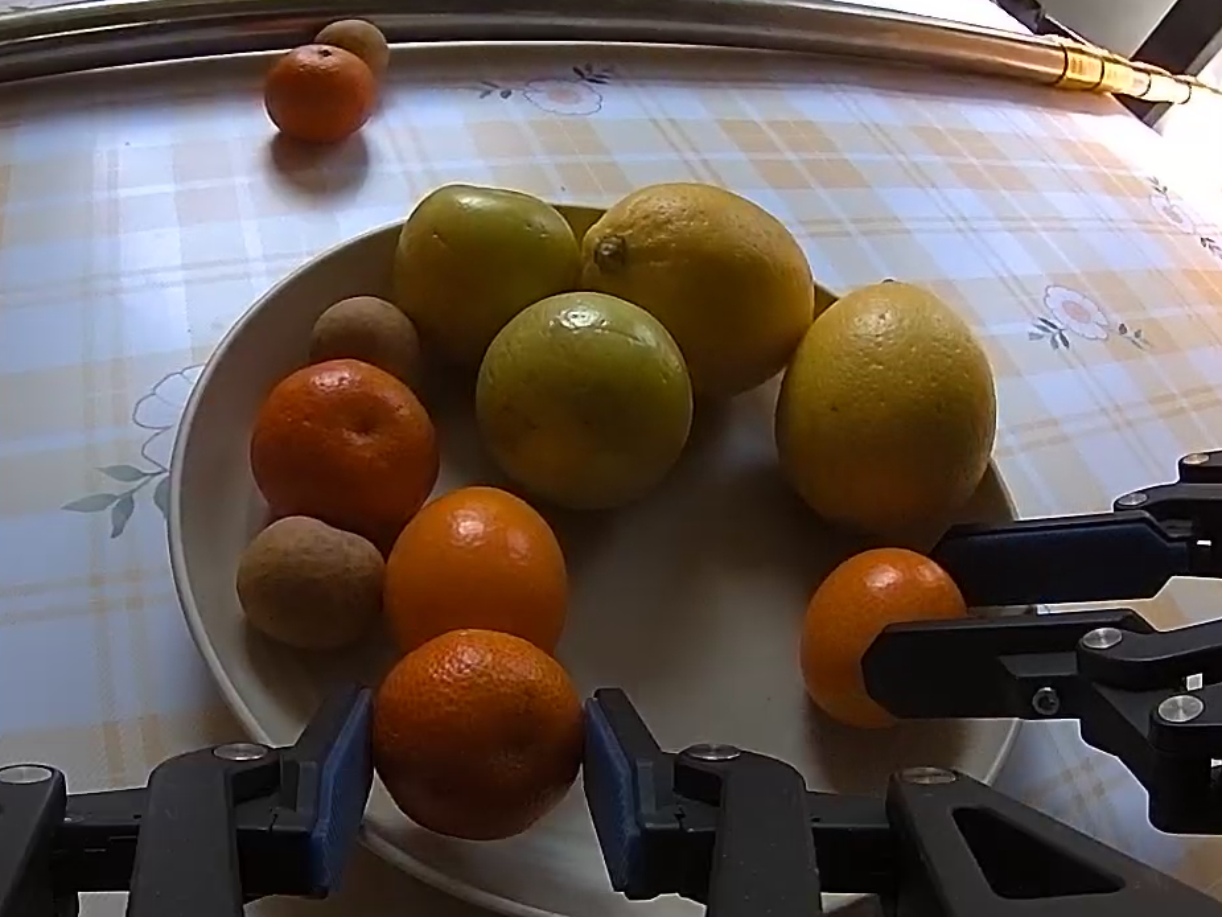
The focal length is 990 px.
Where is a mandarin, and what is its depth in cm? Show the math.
Location: (478, 732)
Opposite edges: (477, 629), (477, 841)
Span in the image = 841 - 629 = 212 px
Actual span ≈ 3.2 cm
Distance from the camera = focal length * actual span / span in the image = 990 * 3.2 / 212 = 14.9 cm
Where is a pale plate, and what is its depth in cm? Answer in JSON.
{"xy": [208, 508], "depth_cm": 19.4}
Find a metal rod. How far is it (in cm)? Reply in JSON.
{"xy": [624, 25], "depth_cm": 38.6}
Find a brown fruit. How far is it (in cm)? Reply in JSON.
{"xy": [356, 45], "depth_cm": 33.4}
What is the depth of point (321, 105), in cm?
30.5
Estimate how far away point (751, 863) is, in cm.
7.9
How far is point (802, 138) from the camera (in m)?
0.371
